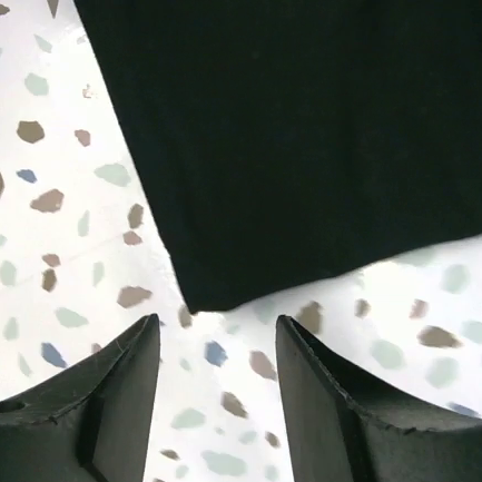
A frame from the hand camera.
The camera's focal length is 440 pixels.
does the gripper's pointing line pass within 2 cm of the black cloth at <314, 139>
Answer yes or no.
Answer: no
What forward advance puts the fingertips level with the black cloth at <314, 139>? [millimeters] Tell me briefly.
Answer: The approach depth from the fingertips to the black cloth at <314, 139> is about 110 mm.
